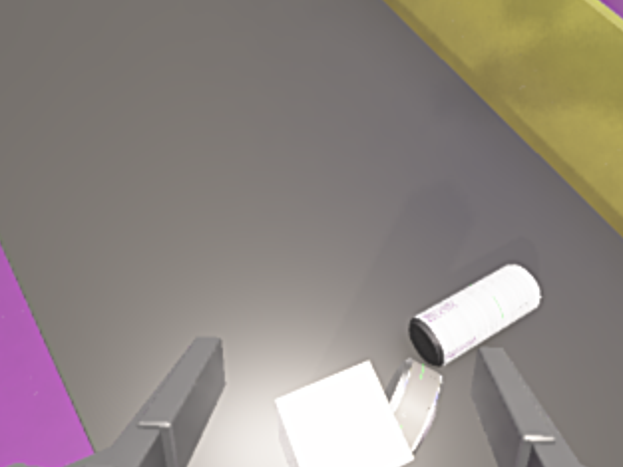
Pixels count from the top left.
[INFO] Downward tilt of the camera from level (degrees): 58
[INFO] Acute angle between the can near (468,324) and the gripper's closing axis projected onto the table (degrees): 33
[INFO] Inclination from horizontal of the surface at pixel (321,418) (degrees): 0
